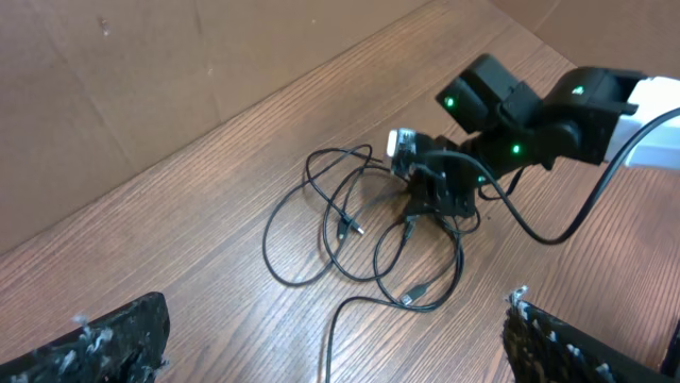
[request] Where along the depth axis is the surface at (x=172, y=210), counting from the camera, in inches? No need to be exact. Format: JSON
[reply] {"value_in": 19}
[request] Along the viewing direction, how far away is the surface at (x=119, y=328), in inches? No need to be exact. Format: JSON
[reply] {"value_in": 3}
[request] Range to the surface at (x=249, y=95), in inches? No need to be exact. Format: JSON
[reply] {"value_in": 22}
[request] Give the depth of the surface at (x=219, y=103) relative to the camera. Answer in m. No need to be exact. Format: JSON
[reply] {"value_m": 0.53}
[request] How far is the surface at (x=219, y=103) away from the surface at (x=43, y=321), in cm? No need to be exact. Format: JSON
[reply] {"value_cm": 36}
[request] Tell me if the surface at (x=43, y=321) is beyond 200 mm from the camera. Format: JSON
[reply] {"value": true}
